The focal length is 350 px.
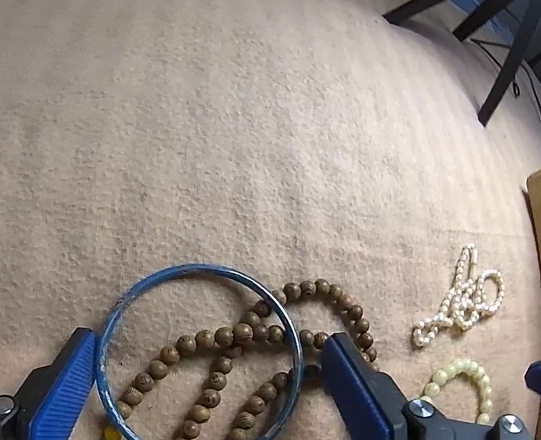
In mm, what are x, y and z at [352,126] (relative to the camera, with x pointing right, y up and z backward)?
(45, 50, -182)

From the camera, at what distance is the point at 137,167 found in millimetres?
129

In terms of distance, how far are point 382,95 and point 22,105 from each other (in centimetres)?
19.8

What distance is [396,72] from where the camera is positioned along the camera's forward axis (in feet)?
0.738

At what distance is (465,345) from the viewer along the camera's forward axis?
16.4 cm

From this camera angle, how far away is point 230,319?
0.401 ft

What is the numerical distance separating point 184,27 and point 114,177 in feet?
0.326

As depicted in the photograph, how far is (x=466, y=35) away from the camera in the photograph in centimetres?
31.5

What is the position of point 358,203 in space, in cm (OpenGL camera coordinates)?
(4.2, 0.8, -16.4)

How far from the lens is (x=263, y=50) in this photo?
180 millimetres

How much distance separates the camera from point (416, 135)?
204 mm

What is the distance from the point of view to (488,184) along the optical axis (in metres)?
0.225

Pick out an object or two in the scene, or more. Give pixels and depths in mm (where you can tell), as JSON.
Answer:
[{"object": "brown wooden bead necklace", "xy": [206, 414]}, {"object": "tan cloth", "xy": [92, 140], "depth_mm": 125}, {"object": "blue bangle", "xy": [201, 368]}]

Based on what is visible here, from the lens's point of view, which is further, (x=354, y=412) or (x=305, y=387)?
(x=305, y=387)

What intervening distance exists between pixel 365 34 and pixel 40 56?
215mm

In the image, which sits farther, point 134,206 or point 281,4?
point 281,4

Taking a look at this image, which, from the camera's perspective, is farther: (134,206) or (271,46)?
(271,46)

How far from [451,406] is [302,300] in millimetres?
107
